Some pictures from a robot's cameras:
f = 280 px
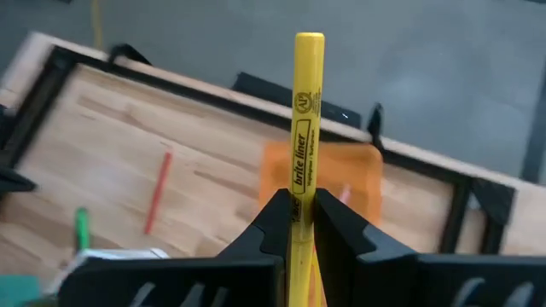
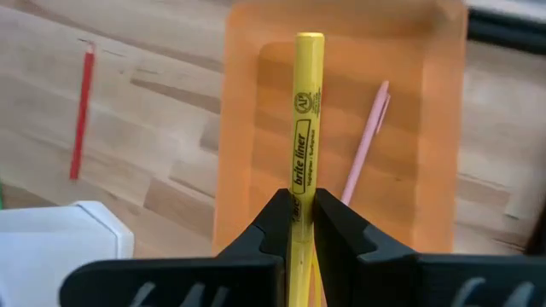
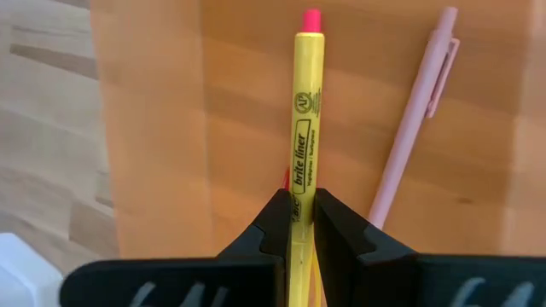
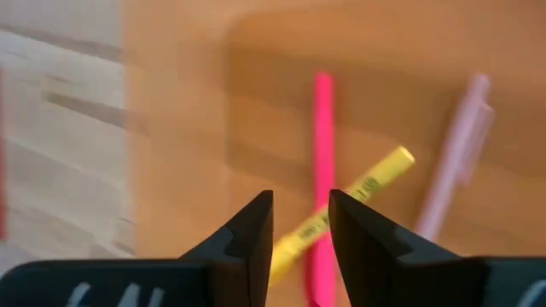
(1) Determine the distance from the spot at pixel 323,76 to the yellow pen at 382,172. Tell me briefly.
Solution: Approximately 6.0 cm.
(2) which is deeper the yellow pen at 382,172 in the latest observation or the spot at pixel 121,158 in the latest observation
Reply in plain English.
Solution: Looks like the spot at pixel 121,158 in the latest observation.
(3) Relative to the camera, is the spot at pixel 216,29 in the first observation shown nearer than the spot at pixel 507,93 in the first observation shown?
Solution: no
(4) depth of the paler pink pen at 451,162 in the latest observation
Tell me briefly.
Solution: Maybe 13.4 cm.
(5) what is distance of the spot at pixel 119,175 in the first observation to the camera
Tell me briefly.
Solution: About 56.7 cm.
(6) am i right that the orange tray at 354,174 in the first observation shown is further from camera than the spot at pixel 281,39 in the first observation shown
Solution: no
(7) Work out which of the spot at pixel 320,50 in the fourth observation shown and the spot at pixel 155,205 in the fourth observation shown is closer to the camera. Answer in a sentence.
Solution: The spot at pixel 320,50 in the fourth observation shown is closest.
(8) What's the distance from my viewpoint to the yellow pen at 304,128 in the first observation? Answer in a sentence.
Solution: Its depth is about 9.2 cm.
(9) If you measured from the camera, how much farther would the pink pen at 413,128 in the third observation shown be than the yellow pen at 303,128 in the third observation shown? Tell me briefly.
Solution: About 5.1 cm.
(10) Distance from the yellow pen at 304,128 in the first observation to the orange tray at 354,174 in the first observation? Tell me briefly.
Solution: Straight line: 41.6 cm.
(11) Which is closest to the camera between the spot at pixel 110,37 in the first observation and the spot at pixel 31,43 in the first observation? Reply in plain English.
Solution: Going with the spot at pixel 31,43 in the first observation.
